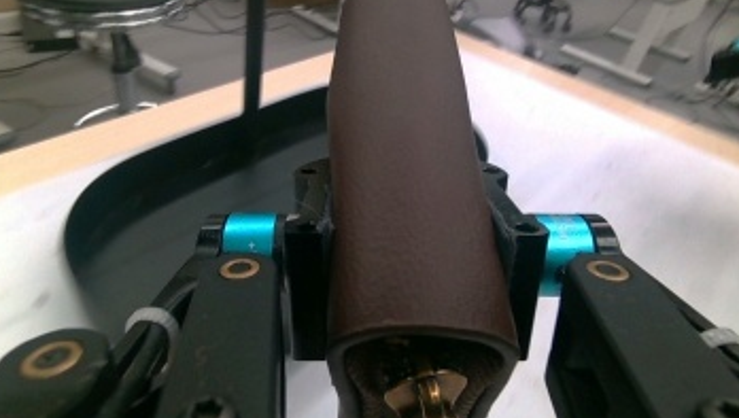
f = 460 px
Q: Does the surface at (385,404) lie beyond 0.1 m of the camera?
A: no
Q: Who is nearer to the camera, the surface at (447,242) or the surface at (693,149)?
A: surface at (447,242)
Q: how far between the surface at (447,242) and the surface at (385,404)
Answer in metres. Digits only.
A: 0.030
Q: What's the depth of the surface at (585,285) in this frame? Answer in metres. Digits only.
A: 0.074
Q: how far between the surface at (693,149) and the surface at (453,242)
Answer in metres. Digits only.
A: 0.501
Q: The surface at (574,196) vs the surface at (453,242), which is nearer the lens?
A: surface at (453,242)
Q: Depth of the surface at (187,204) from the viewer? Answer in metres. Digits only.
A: 0.288
